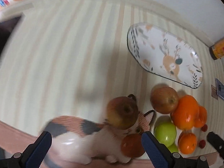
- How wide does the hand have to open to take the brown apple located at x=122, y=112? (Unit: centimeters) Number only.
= 5.9
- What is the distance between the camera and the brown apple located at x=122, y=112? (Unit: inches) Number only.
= 7.1
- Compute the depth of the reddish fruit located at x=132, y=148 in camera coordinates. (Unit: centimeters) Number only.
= 18.7
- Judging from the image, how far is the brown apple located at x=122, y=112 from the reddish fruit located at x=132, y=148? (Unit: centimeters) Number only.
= 7.5
